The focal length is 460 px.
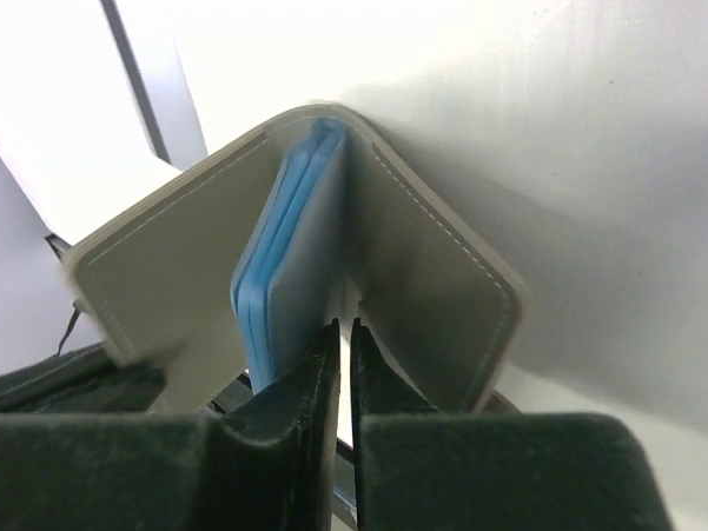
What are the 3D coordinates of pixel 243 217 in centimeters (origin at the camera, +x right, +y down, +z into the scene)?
(-2.9, -1.3, 12.4)

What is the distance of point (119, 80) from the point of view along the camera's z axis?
215mm

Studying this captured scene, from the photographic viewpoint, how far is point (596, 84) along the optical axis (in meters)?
0.081

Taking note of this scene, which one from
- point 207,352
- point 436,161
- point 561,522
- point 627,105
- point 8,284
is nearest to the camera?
point 561,522

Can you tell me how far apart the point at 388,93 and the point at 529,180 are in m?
0.041

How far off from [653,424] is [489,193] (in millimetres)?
72

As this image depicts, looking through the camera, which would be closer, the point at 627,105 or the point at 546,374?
the point at 627,105

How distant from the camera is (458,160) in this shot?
0.110 metres

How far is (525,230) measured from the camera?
4.24 inches

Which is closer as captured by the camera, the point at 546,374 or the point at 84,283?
the point at 84,283

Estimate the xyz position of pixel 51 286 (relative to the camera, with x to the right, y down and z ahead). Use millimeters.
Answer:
(-459, 32, 704)

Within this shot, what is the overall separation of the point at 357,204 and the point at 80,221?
0.418 meters

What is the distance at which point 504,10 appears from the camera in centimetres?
8.5

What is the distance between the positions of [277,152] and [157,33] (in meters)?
0.088

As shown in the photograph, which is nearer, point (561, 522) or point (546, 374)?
point (561, 522)

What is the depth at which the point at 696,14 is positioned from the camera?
6.7cm

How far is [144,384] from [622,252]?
122 mm

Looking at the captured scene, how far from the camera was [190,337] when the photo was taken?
0.432 ft

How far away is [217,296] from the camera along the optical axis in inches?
5.12

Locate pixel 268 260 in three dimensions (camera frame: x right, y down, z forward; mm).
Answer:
(-17, -1, 92)

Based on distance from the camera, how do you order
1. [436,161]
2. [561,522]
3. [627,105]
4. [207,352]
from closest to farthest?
1. [561,522]
2. [627,105]
3. [436,161]
4. [207,352]

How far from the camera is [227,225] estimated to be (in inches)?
4.77
